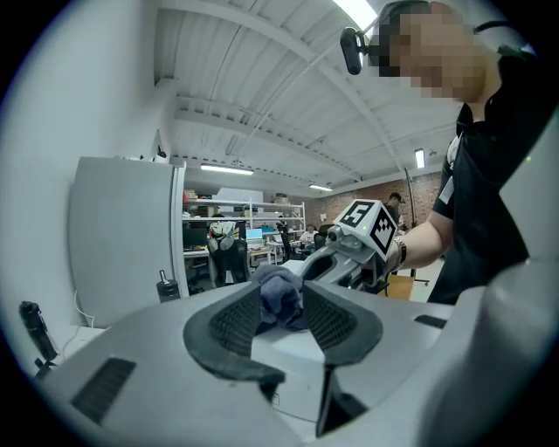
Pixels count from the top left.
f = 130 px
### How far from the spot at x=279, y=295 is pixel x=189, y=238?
About 2.99m

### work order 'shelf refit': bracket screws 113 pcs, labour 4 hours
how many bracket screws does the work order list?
113 pcs

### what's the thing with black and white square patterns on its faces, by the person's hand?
a marker cube

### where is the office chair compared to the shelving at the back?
the office chair is in front of the shelving.

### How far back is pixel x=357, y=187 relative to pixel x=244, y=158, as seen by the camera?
About 1.28m

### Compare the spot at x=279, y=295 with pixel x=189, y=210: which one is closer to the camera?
The spot at x=279, y=295

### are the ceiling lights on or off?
they're on

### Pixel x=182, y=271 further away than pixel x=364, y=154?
No

